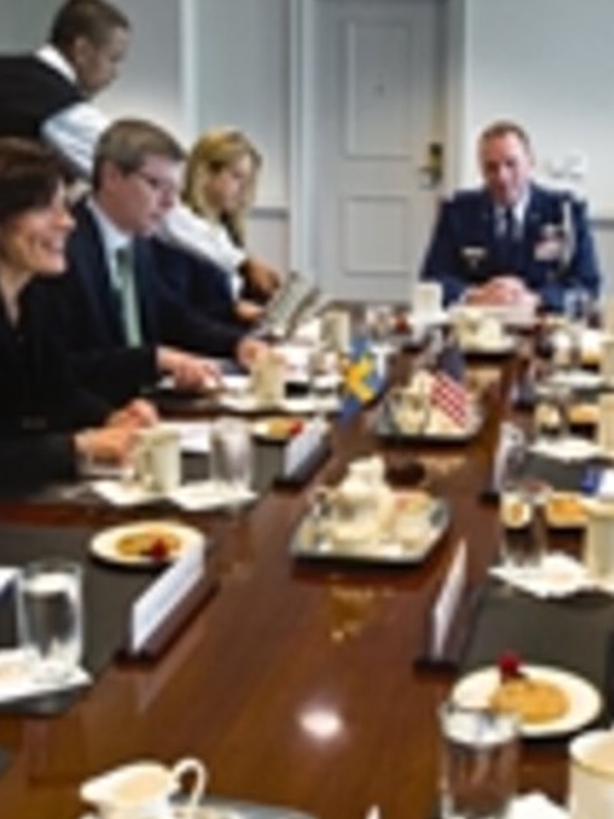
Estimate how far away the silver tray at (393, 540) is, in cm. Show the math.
Opposite edges: (294, 529), (447, 529)
Actual size: about 19.7 cm
Size in pixels = 447 - 294 = 153 px
Focal length: about 1340 px
Distance = focal length * actual size / size in pixels = 1340 * 19.7 / 153 = 172.5 cm
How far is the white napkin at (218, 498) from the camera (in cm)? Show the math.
Opposite edges: (167, 497), (257, 493)
Actual size: about 13.2 cm
Size in pixels = sqrt((257 - 167)^2 + (497 - 493)^2) = 90 px
Distance = focal length * actual size / size in pixels = 1340 * 13.2 / 90 = 196.5 cm
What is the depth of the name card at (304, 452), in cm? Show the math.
Opposite edges: (326, 419), (278, 480)
Actual size: about 12.6 cm
Size in pixels = sqrt((326 - 278)^2 + (480 - 419)^2) = 78 px
Distance = focal length * actual size / size in pixels = 1340 * 12.6 / 78 = 216.5 cm
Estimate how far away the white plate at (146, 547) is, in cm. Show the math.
Opposite edges: (88, 544), (202, 544)
Actual size: about 14.5 cm
Size in pixels = 202 - 88 = 114 px
Distance = focal length * actual size / size in pixels = 1340 * 14.5 / 114 = 170.4 cm
